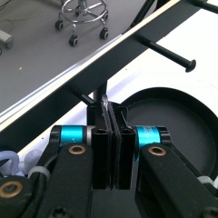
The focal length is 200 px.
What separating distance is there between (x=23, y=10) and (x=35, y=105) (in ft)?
5.94

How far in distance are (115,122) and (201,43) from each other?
404 mm

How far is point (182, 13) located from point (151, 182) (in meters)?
0.15

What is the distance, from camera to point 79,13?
1425 mm

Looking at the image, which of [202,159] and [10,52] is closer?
[202,159]

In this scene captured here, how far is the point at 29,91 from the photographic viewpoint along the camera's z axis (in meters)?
1.15

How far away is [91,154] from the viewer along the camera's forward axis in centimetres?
6.9

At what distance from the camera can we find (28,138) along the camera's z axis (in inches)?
4.52

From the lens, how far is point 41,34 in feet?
4.64

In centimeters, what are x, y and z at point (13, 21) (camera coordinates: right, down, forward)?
(-75.9, -70.2, 149.3)

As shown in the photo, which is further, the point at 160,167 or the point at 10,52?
the point at 10,52

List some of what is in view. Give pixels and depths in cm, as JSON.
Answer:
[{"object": "bar", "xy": [75, 76], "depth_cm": 11.7}]

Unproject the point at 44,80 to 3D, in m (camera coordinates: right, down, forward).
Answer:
(-0.407, -0.179, 1.197)

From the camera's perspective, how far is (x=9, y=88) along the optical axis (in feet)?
3.78

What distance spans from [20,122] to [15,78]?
123.7cm

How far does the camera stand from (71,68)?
4.097 feet

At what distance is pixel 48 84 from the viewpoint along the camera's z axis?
1.18m

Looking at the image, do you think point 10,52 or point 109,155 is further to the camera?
point 10,52
